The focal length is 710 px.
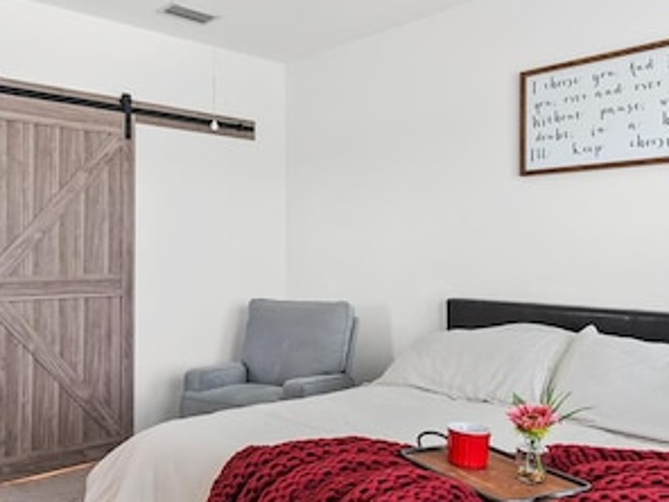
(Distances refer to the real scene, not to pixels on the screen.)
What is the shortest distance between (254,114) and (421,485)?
3671 millimetres

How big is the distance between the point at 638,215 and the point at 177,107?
2803mm

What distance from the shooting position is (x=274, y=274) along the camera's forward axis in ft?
16.7

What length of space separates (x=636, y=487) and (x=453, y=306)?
217 centimetres

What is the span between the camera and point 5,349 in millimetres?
3751

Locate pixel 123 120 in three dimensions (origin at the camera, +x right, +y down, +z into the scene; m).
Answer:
(-1.29, -0.79, 4.21)

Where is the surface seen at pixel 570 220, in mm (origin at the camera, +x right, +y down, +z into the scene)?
(1148, -152, 3516)

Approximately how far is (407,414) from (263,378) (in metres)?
1.75

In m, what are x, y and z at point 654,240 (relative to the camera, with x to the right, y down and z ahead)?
(1.42, -0.05, 3.23)

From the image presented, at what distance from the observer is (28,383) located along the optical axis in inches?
151

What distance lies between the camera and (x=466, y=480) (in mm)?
1833

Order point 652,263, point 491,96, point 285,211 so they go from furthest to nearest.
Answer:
point 285,211, point 491,96, point 652,263

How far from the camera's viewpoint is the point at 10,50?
12.3ft

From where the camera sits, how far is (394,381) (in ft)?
11.0

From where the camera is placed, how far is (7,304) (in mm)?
3751

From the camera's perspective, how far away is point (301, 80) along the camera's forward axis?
16.6 feet

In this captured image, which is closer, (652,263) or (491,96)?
(652,263)

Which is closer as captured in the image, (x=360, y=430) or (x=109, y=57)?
(x=360, y=430)

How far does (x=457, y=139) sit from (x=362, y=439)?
7.46 ft

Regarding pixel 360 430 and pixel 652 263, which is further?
pixel 652 263

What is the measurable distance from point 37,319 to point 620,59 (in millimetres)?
3283

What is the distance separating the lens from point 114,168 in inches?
165

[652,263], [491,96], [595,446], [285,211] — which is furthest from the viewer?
[285,211]
